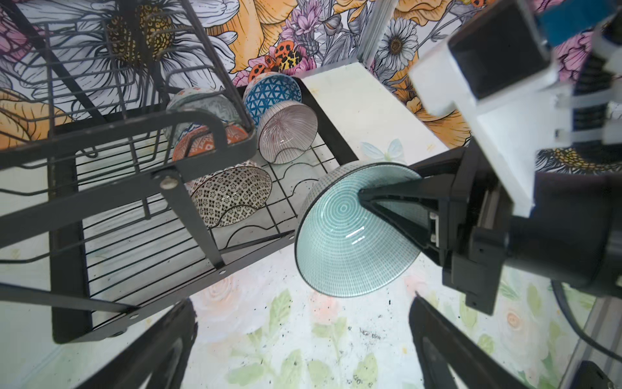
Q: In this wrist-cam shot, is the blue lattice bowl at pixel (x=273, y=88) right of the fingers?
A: no
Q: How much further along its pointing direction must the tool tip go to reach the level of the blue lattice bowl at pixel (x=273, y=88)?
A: 38cm
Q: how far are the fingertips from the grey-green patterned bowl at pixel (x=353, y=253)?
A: 12cm
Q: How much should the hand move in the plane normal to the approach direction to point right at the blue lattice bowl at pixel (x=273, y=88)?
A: left 5cm, up 6cm
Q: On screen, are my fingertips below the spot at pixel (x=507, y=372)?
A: no
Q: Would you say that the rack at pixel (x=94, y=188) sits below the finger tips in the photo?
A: no
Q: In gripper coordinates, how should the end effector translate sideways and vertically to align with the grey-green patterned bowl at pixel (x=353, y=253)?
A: right 5cm, down 5cm
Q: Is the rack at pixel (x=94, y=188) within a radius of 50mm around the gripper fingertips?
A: no
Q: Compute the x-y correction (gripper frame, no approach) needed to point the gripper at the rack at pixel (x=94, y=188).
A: left 10cm, up 4cm
